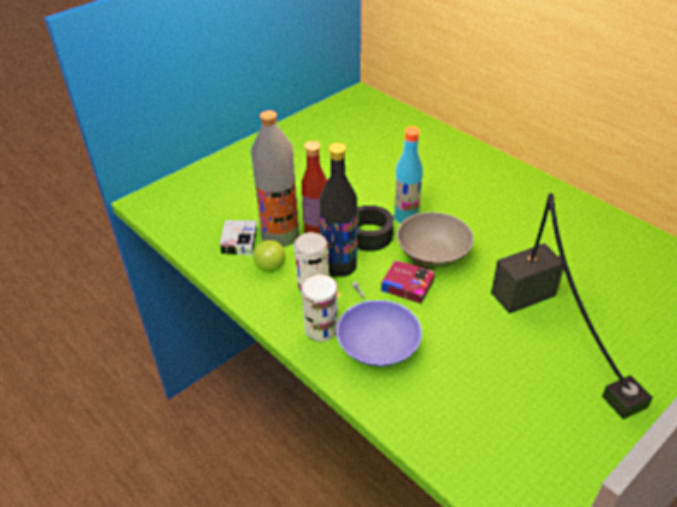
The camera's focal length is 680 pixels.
> The spot at <294, 226> is it farther from camera than the spot at <648, 402>? Yes or no?
yes
> The spot at <460, 157> is it farther from camera than the can at <310, 256>? Yes or no?
yes
> The spot at <151, 108> is it farther from camera than the spot at <296, 251>? Yes or no?
yes
